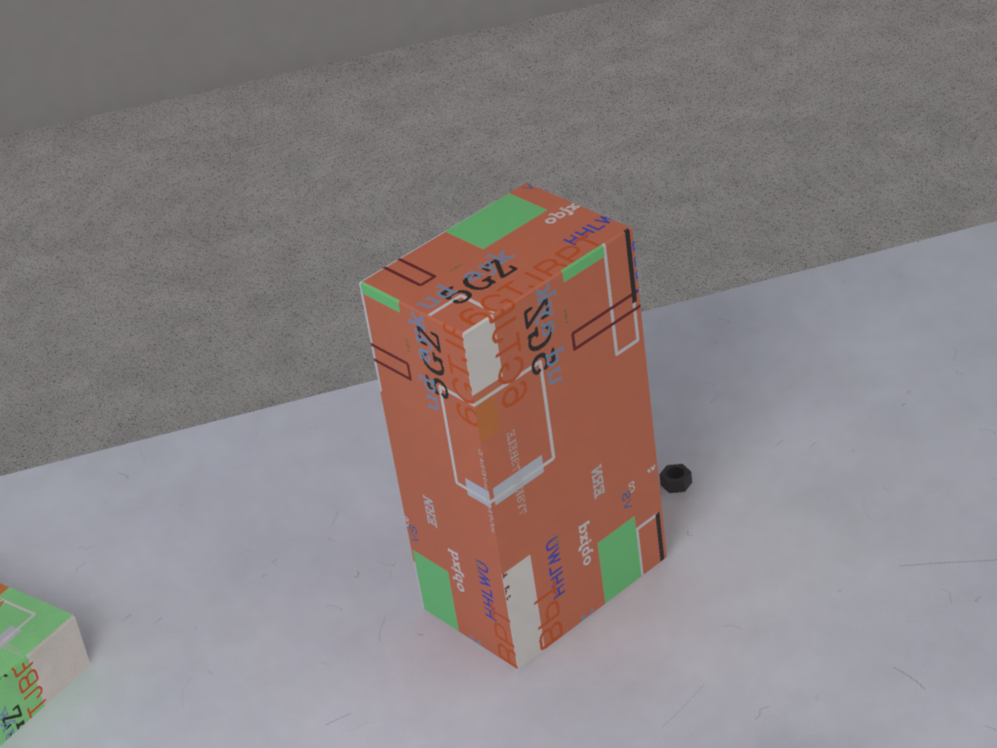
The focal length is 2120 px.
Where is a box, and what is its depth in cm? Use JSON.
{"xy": [519, 418], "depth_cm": 83.4}
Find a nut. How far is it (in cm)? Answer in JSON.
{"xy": [675, 478], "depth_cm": 98.4}
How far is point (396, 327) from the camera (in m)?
0.828
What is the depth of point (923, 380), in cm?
102.2
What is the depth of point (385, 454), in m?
1.028
